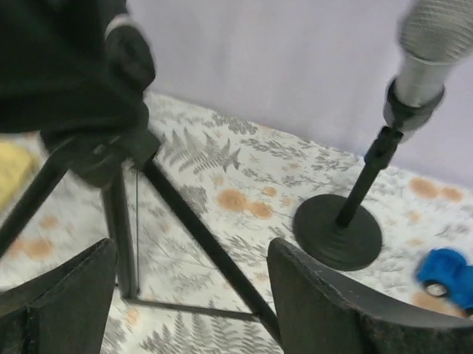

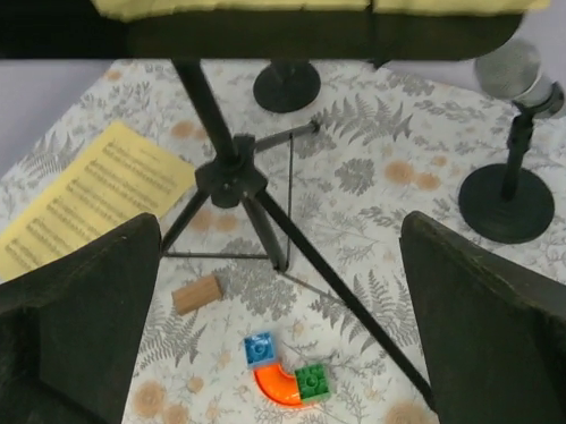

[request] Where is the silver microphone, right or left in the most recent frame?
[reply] right
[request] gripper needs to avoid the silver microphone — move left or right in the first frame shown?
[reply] left
